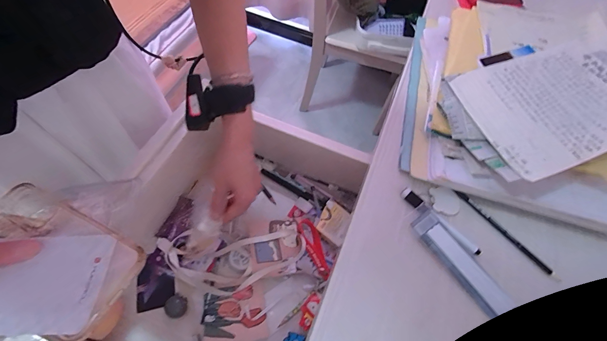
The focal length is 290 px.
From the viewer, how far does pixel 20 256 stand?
0.248 m

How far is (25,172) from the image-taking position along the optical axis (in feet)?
1.309

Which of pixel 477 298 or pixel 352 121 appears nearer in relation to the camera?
pixel 477 298

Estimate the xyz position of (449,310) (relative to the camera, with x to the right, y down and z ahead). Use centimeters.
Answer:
(15.6, 14.9, 31.1)

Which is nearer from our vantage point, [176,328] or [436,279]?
[436,279]

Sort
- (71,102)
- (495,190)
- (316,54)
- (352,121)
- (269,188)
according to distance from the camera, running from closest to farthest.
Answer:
1. (495,190)
2. (71,102)
3. (269,188)
4. (316,54)
5. (352,121)

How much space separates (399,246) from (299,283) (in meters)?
0.188

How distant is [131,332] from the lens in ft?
1.346

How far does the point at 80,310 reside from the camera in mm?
226

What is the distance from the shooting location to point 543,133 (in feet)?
1.203

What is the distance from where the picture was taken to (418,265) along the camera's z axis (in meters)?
0.332

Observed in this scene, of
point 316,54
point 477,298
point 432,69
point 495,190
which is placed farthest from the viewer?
point 316,54

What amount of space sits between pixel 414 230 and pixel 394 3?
1029 mm

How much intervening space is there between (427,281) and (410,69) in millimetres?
351

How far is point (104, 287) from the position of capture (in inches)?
9.34

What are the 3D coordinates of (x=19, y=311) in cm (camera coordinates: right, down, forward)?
(-21.7, 10.7, 22.2)

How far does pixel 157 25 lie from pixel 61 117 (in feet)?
2.515

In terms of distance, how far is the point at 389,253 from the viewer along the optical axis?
338 mm

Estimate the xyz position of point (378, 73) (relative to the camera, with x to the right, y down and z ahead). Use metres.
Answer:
(0.389, -0.502, 1.507)

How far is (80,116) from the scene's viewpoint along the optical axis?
1.378 ft

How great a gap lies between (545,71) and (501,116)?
106 millimetres

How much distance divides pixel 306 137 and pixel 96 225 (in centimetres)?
30.0

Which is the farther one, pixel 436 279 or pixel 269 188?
pixel 269 188
